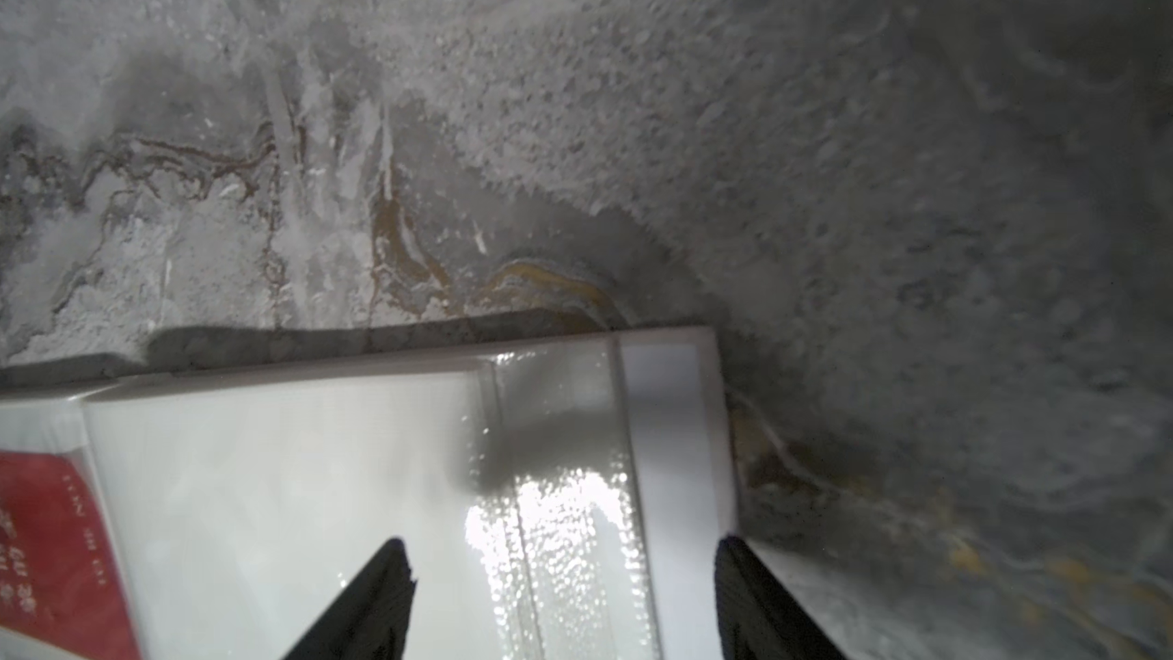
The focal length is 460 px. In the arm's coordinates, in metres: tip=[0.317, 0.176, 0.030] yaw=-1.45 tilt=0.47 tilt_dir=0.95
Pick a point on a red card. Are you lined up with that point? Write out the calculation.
Red card: pixel (50, 567)
Going straight down, the gripper lands at: (596, 515)
Offset right in the picture ≈ -0.239 m
Offset up in the picture ≈ -0.069 m
Picture right, in the arm's axes = (cos(yaw), sin(yaw)) = (cos(-1.45), sin(-1.45)) = (0.121, -0.993)
Picture up, in the arm's axes = (-sin(yaw), cos(yaw)) = (0.993, 0.121)
Move = offset right · picture right + offset up · picture up = -0.239 · (0.121, -0.993) + (-0.069) · (0.993, 0.121) = (-0.097, 0.229) m
Goal = tip + move = (0.317, 0.176) + (-0.097, 0.229) = (0.220, 0.405) m
Distance to move = √((-0.097)² + 0.229²) = 0.249 m
Lined up (within 0.02 m)? 0.249 ≥ 0.02, so no
